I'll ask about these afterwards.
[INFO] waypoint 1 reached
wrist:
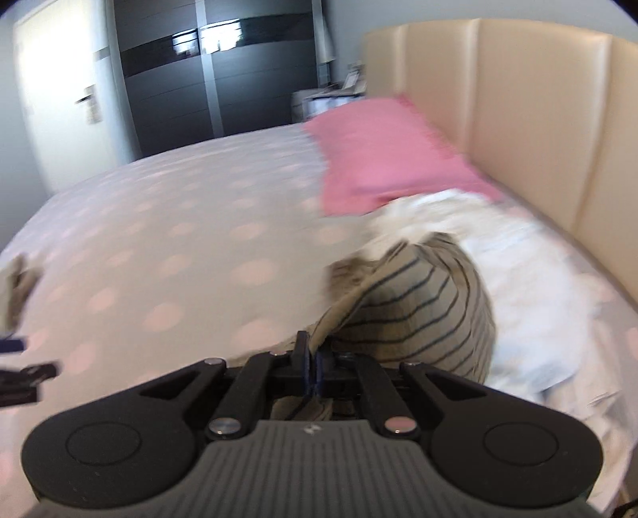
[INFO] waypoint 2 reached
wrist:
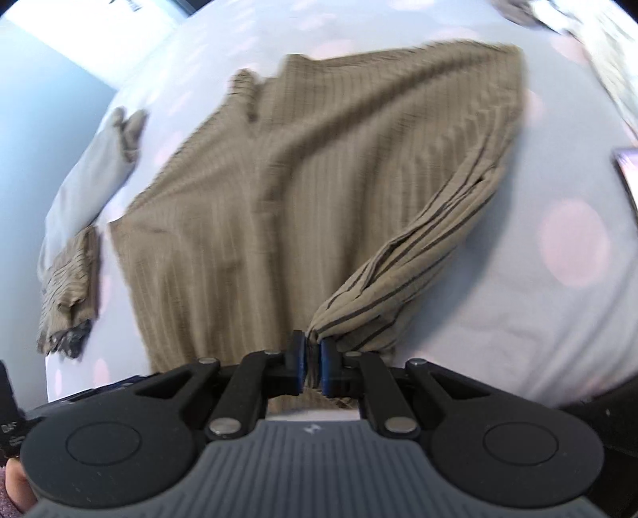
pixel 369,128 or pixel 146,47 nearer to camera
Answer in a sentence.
It looks like pixel 369,128 is nearer.
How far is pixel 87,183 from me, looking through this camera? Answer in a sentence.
I'd estimate 50.8 cm.
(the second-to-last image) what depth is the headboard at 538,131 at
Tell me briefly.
Close to 51.6 cm.
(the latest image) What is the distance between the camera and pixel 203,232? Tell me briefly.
Close to 29.8 cm.
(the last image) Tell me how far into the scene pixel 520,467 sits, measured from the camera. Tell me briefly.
3.8 cm or so.
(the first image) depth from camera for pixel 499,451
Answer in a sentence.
Pixel 499,451 sits about 4.3 cm away.
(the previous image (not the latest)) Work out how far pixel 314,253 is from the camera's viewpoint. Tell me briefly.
Depth: 55.6 cm.
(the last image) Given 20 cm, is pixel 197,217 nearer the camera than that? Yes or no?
no
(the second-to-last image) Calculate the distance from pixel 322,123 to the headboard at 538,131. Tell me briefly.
About 74.4 cm apart.
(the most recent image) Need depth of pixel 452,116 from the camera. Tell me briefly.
22.7 cm from the camera.
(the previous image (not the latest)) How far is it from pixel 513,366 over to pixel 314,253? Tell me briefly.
Close to 39.6 cm.
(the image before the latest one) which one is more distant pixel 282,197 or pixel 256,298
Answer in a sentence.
Pixel 282,197 is the more distant one.
